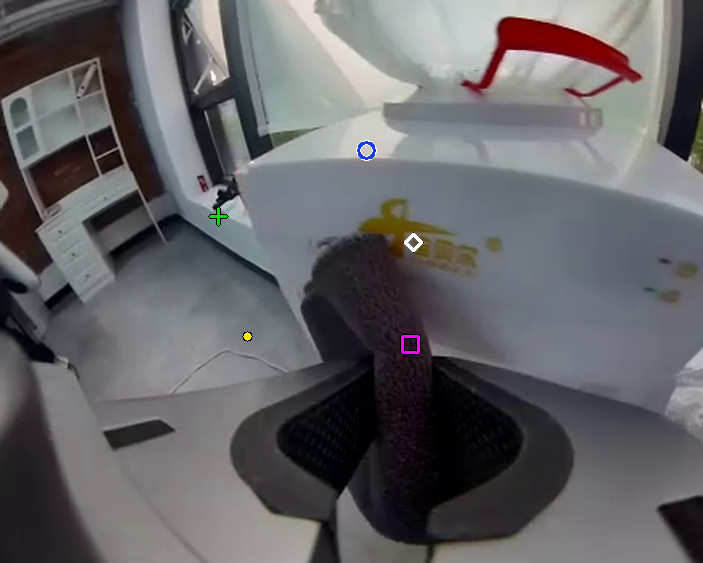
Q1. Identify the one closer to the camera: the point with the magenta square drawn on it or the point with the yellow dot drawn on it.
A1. That would be the point with the magenta square drawn on it.

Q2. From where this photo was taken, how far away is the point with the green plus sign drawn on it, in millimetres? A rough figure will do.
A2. Roughly 1445 mm from the viewpoint.

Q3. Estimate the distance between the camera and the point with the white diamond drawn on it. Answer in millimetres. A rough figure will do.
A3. Close to 104 mm.

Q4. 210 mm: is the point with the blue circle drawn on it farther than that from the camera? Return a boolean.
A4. False

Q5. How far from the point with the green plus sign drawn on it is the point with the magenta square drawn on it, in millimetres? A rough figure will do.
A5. Roughly 1647 mm.

